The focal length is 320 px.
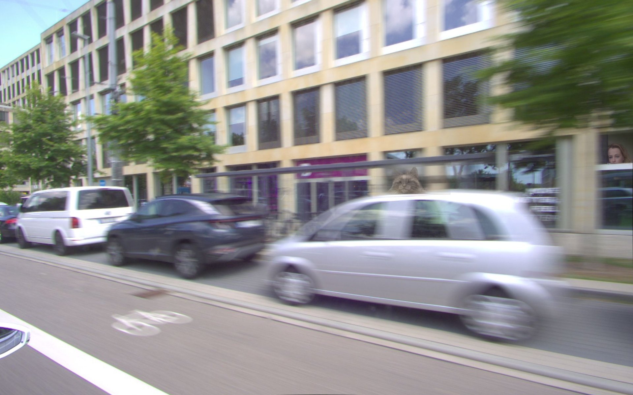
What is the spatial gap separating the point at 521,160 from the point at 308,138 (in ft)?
33.8

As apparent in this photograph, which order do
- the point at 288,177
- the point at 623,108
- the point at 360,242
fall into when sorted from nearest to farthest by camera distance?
the point at 360,242
the point at 623,108
the point at 288,177

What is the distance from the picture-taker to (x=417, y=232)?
13.0 feet

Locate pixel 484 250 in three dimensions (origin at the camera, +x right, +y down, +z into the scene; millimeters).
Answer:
(1832, 498, 3530)

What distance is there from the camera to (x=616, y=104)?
6.52 metres

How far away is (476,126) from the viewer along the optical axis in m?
13.7

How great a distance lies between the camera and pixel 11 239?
13410mm

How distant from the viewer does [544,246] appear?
3.31 m

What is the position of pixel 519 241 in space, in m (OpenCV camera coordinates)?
(2.11, 0.38, 3.37)

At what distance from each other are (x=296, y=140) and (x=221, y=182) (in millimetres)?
6311

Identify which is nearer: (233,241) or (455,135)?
(233,241)

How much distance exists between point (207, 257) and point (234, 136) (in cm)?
2050

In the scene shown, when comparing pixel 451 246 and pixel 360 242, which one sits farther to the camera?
pixel 360 242

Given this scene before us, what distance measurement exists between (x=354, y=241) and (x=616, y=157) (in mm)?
12473

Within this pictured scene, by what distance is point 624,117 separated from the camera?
6.35m

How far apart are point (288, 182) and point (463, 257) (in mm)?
15521

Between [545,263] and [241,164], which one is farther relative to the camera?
[241,164]

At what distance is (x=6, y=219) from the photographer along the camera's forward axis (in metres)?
12.1

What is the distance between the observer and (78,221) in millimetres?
9138

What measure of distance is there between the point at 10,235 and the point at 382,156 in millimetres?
15601

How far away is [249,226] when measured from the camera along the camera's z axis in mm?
6717

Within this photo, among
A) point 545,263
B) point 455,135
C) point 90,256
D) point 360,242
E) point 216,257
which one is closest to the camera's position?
point 545,263

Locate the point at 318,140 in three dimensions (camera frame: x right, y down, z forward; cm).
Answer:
(7, -337, 1787)
